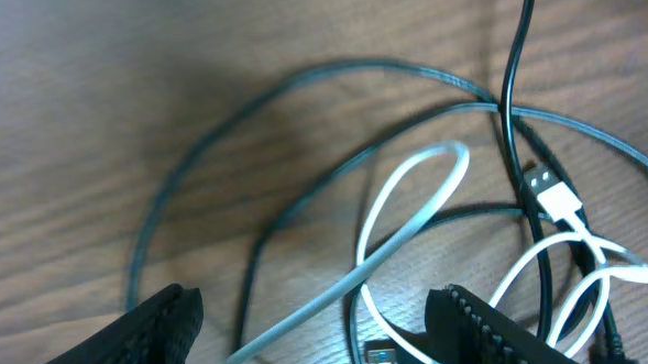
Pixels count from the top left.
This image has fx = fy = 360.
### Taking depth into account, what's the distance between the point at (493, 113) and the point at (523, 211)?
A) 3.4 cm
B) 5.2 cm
B)

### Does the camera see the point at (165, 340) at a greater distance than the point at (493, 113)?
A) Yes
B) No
B)

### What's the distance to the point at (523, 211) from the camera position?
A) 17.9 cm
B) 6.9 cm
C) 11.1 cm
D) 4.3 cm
A)

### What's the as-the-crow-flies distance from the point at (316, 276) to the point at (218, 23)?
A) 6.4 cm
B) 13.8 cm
B)

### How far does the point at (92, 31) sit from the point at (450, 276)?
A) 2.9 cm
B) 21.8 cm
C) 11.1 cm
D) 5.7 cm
B)

